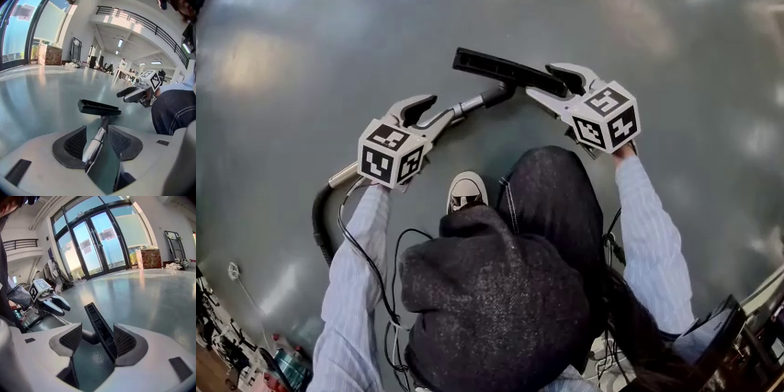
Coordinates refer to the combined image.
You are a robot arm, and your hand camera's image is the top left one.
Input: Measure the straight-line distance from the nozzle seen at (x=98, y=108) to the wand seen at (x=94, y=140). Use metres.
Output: approx 0.107 metres
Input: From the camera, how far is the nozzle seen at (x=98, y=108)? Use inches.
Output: 7.9 inches from the camera.
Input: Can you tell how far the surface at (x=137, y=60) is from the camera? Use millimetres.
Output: The surface at (x=137, y=60) sits about 5151 millimetres away.
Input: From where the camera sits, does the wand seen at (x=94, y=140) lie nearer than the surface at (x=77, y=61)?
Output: Yes
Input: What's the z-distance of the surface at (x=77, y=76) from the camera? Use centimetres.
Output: The surface at (x=77, y=76) sits about 80.7 centimetres away.
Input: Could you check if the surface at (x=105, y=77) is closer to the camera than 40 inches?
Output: No
